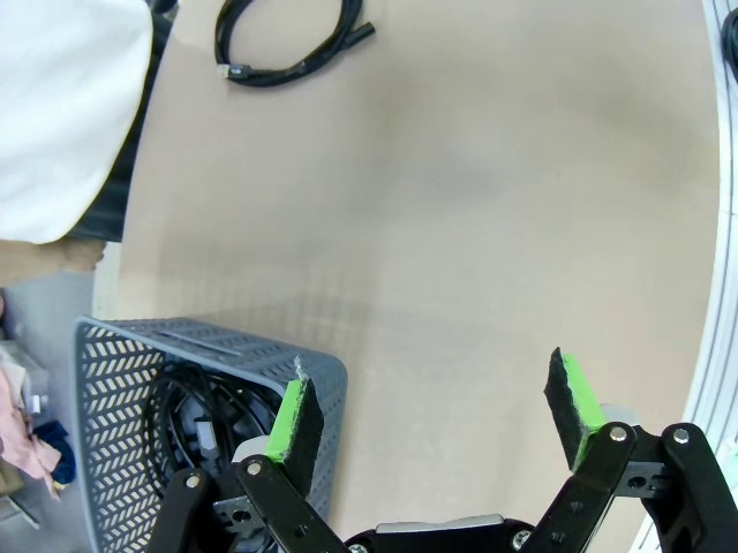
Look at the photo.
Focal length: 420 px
### Camera-to-spot at column 114, row 342 range, in inches? Digits only.
13.2

### Compare the depth of the spot at column 155, row 63 and the spot at column 368, row 61. Which is farther?
spot at column 155, row 63

### How far back from the lens is the spot at column 427, row 31, in inches? Digits only.
13.0

### Estimate the distance that separates the spot at column 355, row 375 and the spot at column 368, row 61. Measure in inches. Digits only.
11.1

### need distance the spot at column 114, row 342 to the spot at column 155, row 63
Measure in inches. Digits only.
13.3

### How much distance separates the camera from the spot at column 460, row 388, in inches? Digits only.
13.1

### How far does the spot at column 419, row 31 lie from the point of view of this shot, in inches? Digits only.
13.1

